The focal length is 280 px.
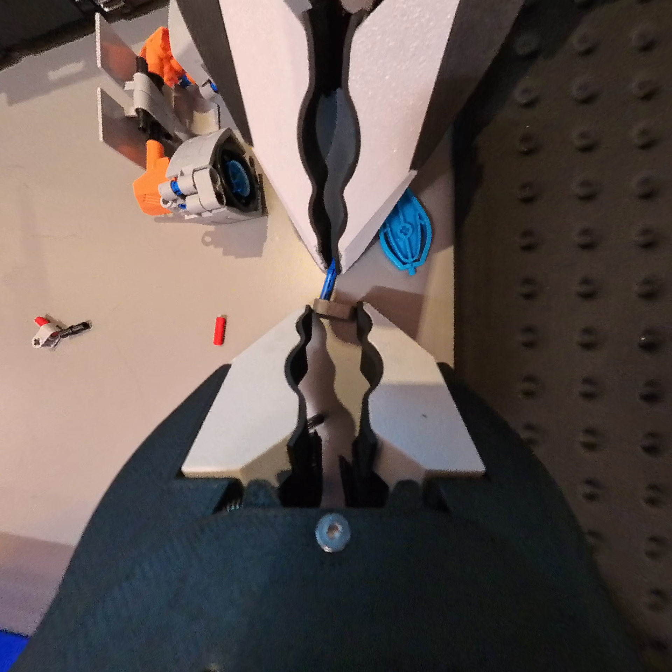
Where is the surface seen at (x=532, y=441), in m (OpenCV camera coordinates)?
(0.086, 0.046, 0.124)

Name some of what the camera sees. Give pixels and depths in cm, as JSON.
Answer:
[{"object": "pale tabletop", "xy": [109, 400], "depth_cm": 17.0}, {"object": "dark studded baseplate", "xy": [581, 291], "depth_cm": 12.3}, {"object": "black axle", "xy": [77, 328], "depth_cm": 16.9}, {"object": "red peg", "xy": [219, 330], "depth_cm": 15.9}]

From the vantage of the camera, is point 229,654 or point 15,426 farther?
point 15,426

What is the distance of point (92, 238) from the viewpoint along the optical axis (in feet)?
0.573

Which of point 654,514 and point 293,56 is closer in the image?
point 293,56

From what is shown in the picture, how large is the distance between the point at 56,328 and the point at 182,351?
0.081 metres

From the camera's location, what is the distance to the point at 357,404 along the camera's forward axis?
0.502 feet

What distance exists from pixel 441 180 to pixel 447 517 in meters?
0.157

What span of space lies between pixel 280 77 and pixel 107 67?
0.336 feet

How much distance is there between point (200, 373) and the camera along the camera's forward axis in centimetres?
16.4

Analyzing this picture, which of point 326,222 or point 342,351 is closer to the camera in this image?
point 326,222

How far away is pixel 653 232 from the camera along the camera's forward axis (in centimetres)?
12.0

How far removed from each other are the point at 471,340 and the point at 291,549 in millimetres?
119

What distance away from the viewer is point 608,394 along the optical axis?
121 mm

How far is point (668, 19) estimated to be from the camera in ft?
0.397

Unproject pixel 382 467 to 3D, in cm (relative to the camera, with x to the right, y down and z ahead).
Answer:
(1.2, 3.3, 7.1)

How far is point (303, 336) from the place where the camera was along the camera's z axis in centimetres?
12.0

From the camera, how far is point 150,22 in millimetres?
173
